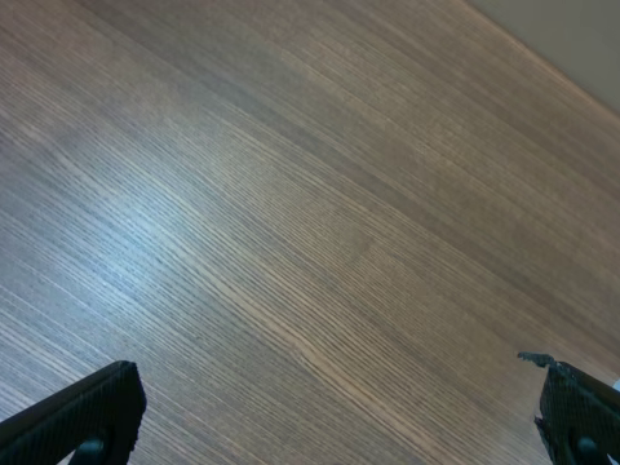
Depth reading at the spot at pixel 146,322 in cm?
25.8 cm.

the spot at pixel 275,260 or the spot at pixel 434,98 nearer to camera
The spot at pixel 275,260.

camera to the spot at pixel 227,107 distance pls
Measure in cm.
31.9 cm.

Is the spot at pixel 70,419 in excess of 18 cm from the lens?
Nope.

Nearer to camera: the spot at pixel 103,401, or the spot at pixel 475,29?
The spot at pixel 103,401.

